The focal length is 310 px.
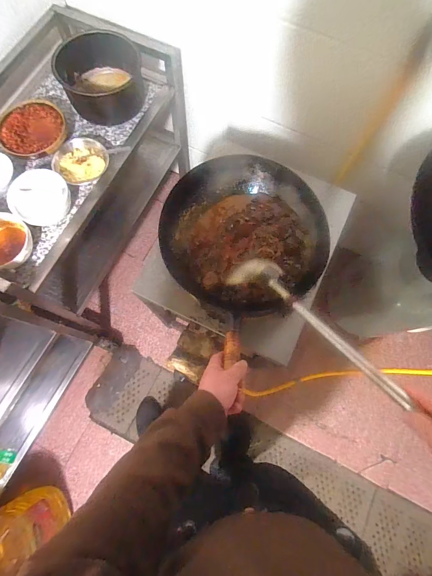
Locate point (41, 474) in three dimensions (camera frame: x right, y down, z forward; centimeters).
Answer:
(-71.4, 76.5, 125.8)

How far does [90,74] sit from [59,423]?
1.275 meters

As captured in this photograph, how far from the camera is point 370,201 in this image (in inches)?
39.90

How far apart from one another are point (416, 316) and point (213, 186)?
29.76 inches

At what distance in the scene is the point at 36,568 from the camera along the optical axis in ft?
0.885

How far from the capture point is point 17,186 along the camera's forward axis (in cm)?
76.3

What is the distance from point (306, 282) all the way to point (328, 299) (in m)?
0.553

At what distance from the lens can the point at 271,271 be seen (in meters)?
0.569

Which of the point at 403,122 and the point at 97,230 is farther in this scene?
the point at 97,230

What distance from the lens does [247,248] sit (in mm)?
691

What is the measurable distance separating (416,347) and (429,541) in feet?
2.465

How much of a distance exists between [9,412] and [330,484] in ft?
4.127

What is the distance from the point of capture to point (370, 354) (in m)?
1.376

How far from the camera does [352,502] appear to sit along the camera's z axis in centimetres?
123.0

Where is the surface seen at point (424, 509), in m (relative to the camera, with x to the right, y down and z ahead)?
(0.841, 0.893, 1.239)

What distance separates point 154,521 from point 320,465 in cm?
115.5

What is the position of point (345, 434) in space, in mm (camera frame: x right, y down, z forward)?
(552, 623, 1309)

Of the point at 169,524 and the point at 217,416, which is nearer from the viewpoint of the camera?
the point at 169,524

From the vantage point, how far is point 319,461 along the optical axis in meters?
1.276

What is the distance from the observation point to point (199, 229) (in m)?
0.773

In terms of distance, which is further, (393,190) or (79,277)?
(79,277)

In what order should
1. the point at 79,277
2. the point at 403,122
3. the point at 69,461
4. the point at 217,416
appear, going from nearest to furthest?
the point at 217,416, the point at 403,122, the point at 79,277, the point at 69,461

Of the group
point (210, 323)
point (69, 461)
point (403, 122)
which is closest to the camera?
point (210, 323)
